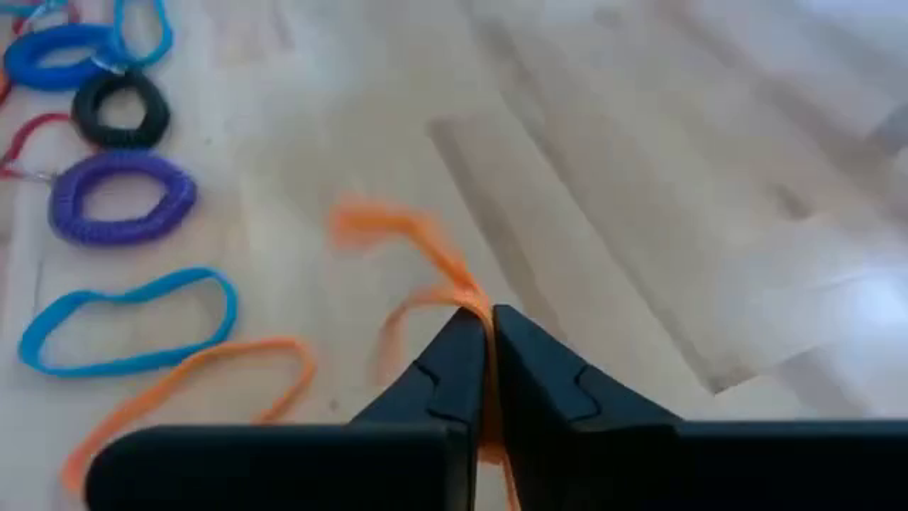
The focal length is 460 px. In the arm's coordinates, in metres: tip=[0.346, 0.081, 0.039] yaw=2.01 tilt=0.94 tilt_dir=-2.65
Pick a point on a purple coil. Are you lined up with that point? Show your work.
Purple coil: at (131, 232)
Spot straight below the gripper: (492, 397)
Offset right in the image ≈ -0.142 m
Offset up in the image ≈ 0.064 m
Image right, in the arm's axes = (cos(yaw), sin(yaw)) = (cos(2.01), sin(2.01)) = (-0.425, 0.905)
Image up, in the arm's axes = (-sin(yaw), cos(yaw)) = (-0.905, -0.425)
Move = offset right · image right + offset up · image up = -0.142 · (-0.425, 0.905) + 0.064 · (-0.905, -0.425) = (0.002, -0.156) m
Target = tip + move = (0.346, 0.081) + (0.002, -0.156) = (0.348, -0.075) m
Length of the move = √(0.002² + (-0.156)²) = 0.156 m
Lined up (within 0.02 m)? 0.156 ≥ 0.02, so no
